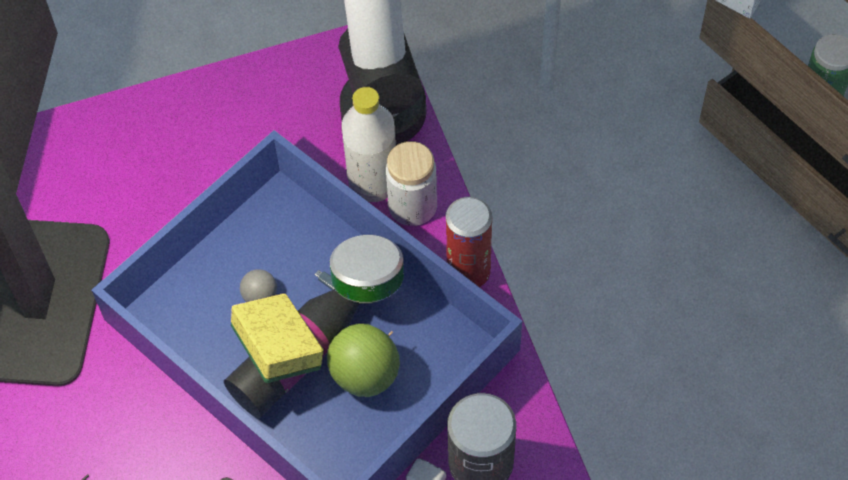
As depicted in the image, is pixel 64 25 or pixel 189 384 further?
pixel 64 25

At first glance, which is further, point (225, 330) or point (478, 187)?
point (478, 187)

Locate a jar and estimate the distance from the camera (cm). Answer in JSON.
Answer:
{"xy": [411, 183], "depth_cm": 185.6}

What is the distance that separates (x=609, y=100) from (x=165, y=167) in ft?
4.529

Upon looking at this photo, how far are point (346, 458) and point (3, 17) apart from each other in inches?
24.55

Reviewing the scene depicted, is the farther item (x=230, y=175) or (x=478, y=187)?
(x=478, y=187)

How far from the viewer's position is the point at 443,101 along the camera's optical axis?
3.173m

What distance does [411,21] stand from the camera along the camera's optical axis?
3.279 metres

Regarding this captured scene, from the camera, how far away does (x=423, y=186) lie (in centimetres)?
186.6

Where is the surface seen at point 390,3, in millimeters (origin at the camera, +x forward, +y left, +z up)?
(1798, 38, 271)

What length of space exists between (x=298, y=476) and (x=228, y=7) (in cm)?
178.0

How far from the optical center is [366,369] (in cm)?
175.7

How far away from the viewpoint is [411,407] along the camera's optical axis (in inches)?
71.36

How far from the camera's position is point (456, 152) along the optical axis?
3.109 meters

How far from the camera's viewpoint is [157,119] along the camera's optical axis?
2031 mm

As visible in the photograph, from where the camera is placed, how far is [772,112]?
3.119 meters

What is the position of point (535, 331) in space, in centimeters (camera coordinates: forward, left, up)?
(290.2, -20.6, -16.9)

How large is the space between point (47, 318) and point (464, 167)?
1.348m
